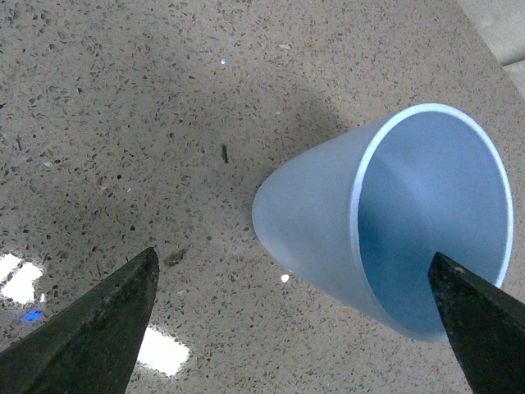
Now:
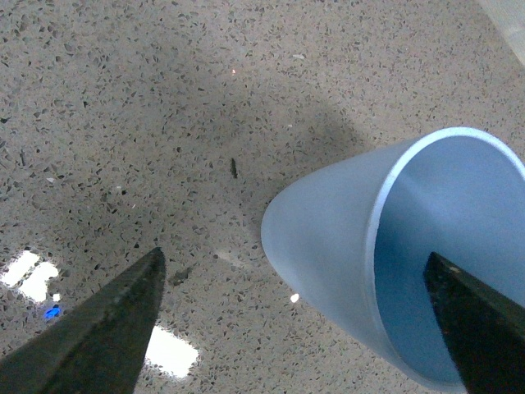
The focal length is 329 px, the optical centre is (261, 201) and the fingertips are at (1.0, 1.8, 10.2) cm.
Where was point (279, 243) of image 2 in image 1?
[269, 223]
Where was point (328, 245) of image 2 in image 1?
[314, 222]
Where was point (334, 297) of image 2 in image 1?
[325, 270]
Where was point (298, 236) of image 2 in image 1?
[286, 217]
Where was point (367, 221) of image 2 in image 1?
[348, 198]
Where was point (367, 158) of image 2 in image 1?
[347, 137]
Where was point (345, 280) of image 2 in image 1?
[333, 253]
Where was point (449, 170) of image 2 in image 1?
[424, 147]
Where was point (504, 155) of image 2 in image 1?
[473, 130]
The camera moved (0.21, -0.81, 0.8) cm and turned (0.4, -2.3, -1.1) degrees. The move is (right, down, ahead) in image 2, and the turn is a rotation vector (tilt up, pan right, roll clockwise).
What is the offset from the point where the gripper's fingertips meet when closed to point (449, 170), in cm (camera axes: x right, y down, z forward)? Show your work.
Same point in image 1: (424, 147)
Lens distortion: small
With the camera's turn undone = (424, 147) rotated by (-0.4, 2.3, 1.1) degrees = (442, 152)
Shift in y = 152 - 170 = -18 px
Pixels from centre = 152 - 201 = -49 px
Depth = (focal length * move down - pixels from centre * move ahead) / shift = (329 * (-0.81) - (-49) * 0.8) / (-18) = (-266.49 - (-39.2)) / (-18) = -227.29 / (-18) = 12.6 cm
Right of the camera = (x - centre x) * depth / focal length = (449 - 261) * 12.6 / 329 = 7.2 cm
Down from the camera = (y - centre y) * depth / focal length = (170 - 201) * 12.6 / 329 = -1.2 cm
Offset = (right, down, depth) - fingertips = (7.2, -1.2, 12.6) - (1.0, 1.8, 10.2) = (6.2, -3.0, 2.4) cm
Between the fingers? no
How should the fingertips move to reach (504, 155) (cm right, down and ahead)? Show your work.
Same point in image 1: (473, 130)
Lens distortion: small
With the camera's turn undone = (473, 130) rotated by (-0.4, 2.3, 1.1) degrees = (493, 135)
Shift in y = 135 - 155 = -20 px
Pixels from centre = 135 - 201 = -66 px
Depth = (focal length * move down - pixels from centre * move ahead) / shift = (329 * (-0.81) - (-66) * 0.8) / (-20) = (-266.49 - (-52.8)) / (-20) = -213.69 / (-20) = 10.7 cm
Right of the camera = (x - centre x) * depth / focal length = (504 - 261) * 10.7 / 329 = 7.9 cm
Down from the camera = (y - centre y) * depth / focal length = (155 - 201) * 10.7 / 329 = -1.5 cm
Offset = (right, down, depth) - fingertips = (7.9, -1.5, 10.7) - (1.0, 1.8, 10.2) = (6.9, -3.3, 0.5) cm
Between the fingers? no
